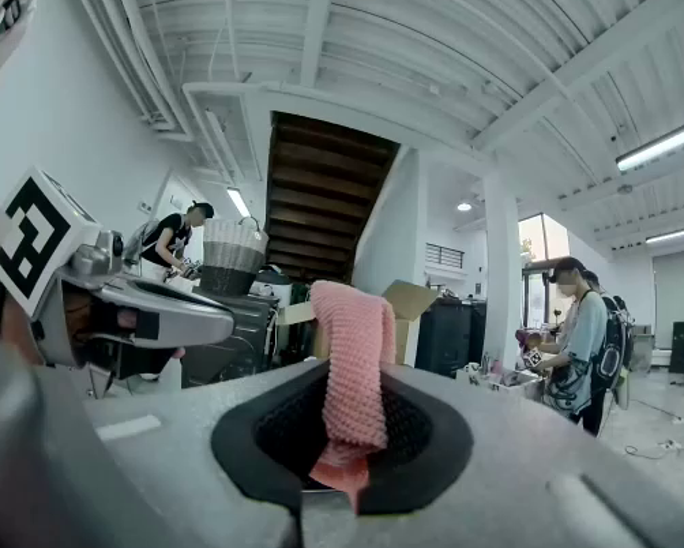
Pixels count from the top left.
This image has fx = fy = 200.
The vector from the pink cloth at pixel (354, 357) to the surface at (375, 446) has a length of 4 centimetres.
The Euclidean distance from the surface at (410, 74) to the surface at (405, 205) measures 116 centimetres.
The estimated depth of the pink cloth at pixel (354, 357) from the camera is 8 centimetres.
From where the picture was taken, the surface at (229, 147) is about 196 centimetres away.
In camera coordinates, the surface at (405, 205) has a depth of 187 centimetres.
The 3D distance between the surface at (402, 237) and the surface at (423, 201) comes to 38 centimetres.
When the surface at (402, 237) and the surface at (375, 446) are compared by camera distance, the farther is the surface at (402, 237).
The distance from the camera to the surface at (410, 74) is 116 centimetres.
